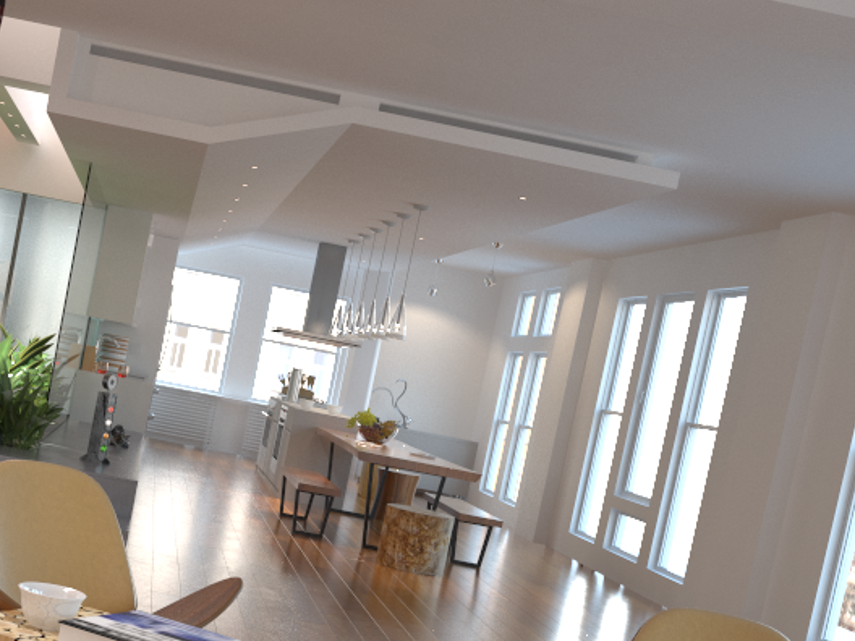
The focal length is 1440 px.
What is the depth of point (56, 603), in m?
3.14
